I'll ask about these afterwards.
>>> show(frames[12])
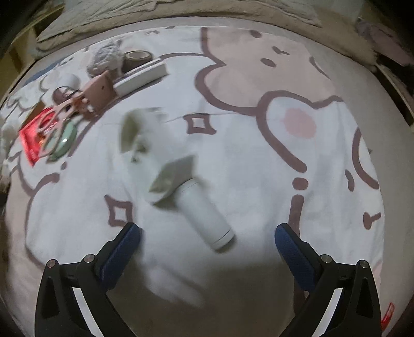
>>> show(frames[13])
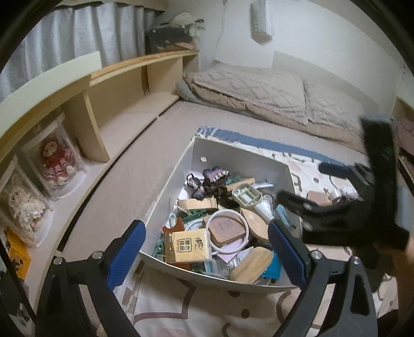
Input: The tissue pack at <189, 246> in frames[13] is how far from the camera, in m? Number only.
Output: 0.228
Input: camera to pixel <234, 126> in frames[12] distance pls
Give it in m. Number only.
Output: 0.133
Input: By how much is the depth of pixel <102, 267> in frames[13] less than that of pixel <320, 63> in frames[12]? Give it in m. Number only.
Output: 0.157
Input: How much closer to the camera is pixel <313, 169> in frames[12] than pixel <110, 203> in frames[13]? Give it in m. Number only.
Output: 0.253
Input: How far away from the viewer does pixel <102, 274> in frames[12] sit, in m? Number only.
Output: 0.054
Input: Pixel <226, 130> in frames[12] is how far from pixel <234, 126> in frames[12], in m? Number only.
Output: 0.009
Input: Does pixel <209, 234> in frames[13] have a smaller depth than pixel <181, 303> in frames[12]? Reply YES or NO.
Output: NO
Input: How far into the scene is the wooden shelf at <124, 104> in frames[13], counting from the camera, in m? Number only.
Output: 0.728
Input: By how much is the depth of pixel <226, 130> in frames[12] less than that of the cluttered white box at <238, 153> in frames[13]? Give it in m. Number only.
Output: 0.265
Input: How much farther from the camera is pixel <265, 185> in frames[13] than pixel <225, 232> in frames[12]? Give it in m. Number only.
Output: 0.273
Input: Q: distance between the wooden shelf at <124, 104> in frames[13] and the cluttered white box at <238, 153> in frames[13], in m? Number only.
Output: 0.714
